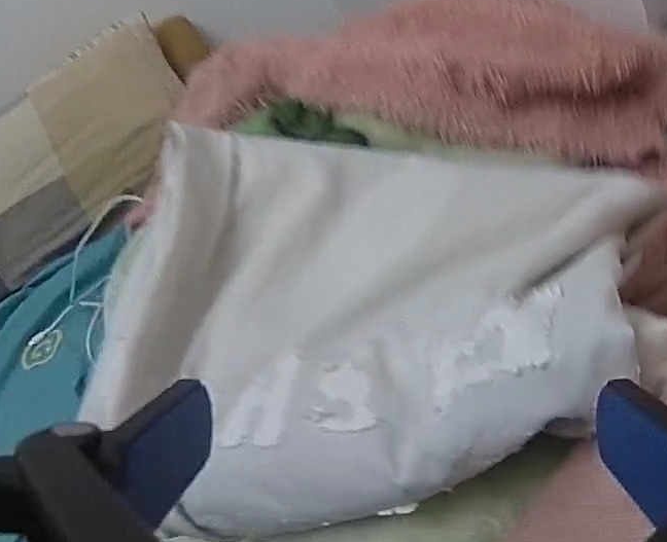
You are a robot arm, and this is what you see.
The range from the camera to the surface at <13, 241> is 113.4 cm.
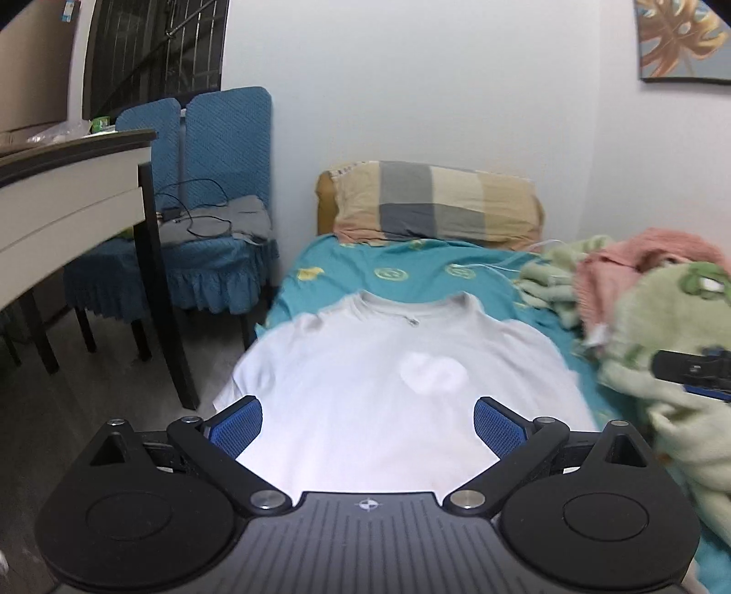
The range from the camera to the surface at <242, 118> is 107.3 cm.
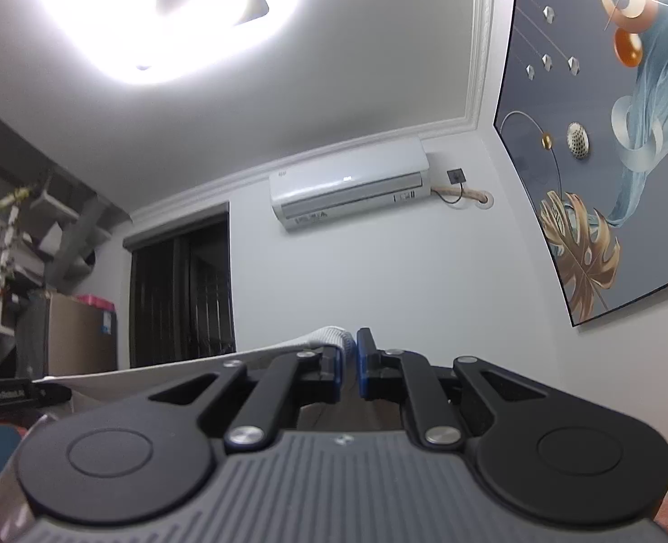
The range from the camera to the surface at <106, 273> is 212.0 cm.
